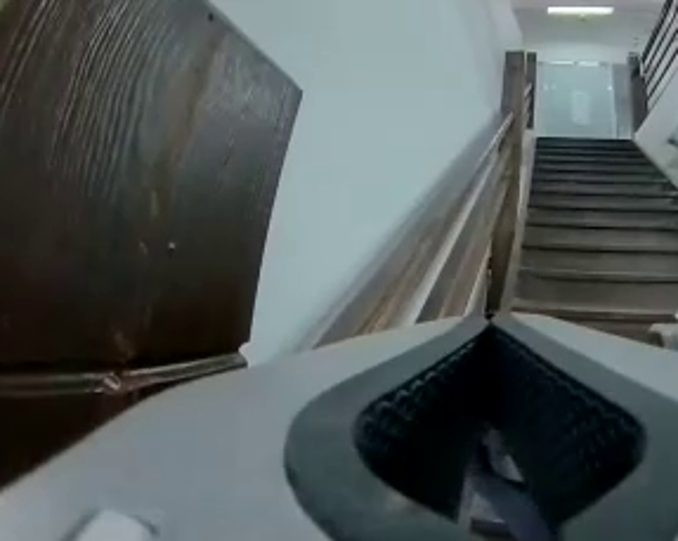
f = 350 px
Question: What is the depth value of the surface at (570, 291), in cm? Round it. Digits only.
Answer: 142

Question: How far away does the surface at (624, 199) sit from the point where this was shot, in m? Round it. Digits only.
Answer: 1.95

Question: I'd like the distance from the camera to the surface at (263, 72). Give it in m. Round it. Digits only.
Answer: 0.18

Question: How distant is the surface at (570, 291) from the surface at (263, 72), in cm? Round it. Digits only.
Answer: 165

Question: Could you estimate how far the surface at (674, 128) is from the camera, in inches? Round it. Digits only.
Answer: 73

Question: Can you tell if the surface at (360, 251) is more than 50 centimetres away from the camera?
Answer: Yes

